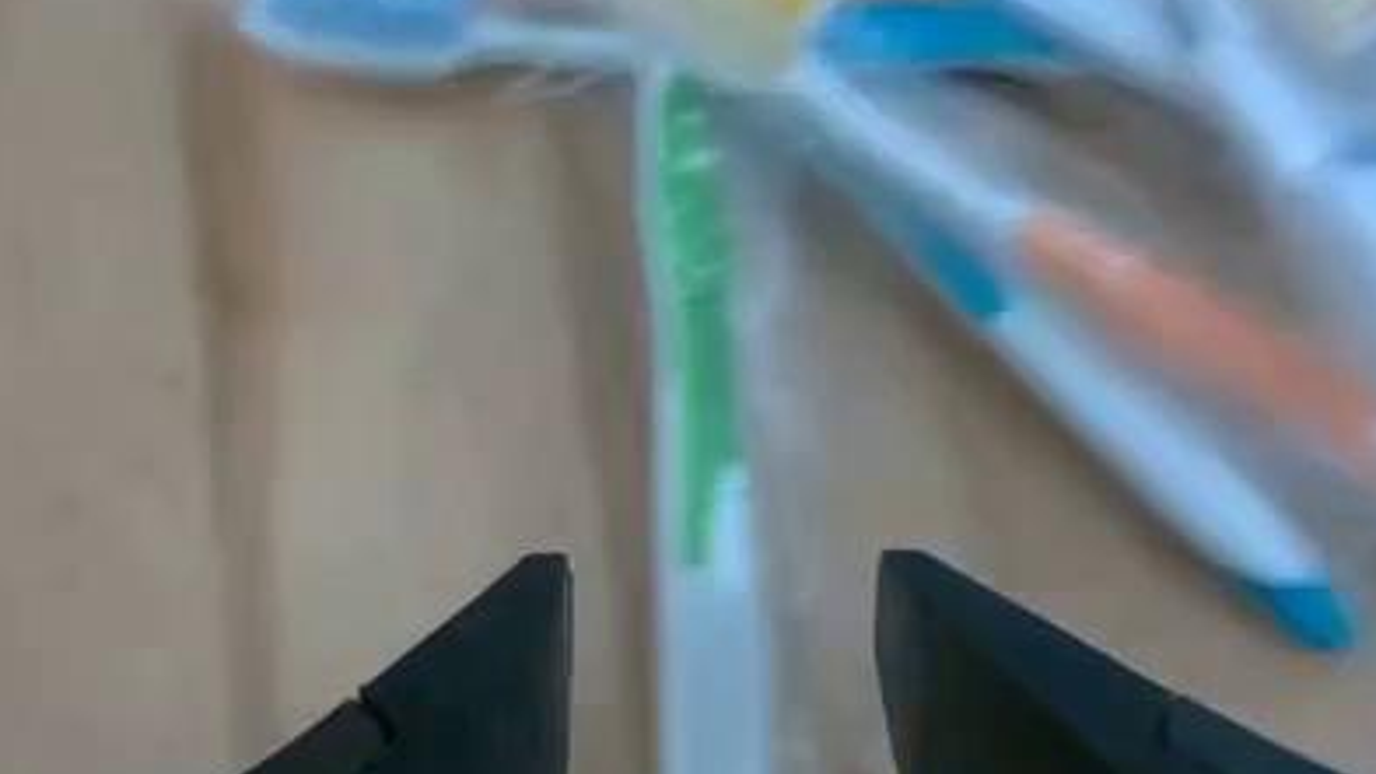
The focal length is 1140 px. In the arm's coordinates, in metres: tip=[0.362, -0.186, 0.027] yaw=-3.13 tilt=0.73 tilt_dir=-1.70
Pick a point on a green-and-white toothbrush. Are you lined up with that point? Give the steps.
Green-and-white toothbrush: at (698, 457)
Where the gripper would land, going straight down: (674, 633)
Error right in the picture ≈ 0.002 m
Error up in the picture ≈ 0.021 m
Picture right, in the arm's axes = (cos(yaw), sin(yaw)) = (cos(-3.13), sin(-3.13)) = (-1.000, -0.012)
Picture up, in the arm's axes = (-sin(yaw), cos(yaw)) = (0.012, -1.000)
Move = error right * picture right + error up * picture up = 0.002 * (-1.000, -0.012) + 0.021 * (0.012, -1.000) = (-0.002, -0.021) m
Goal = tip + move = (0.362, -0.186) + (-0.002, -0.021) = (0.360, -0.207) m
Length of the move = sqrt((-0.002)^2 + (-0.021)^2) = 0.021 m
Lined up (within 0.02 m)? 0.021 >= 0.02, so no
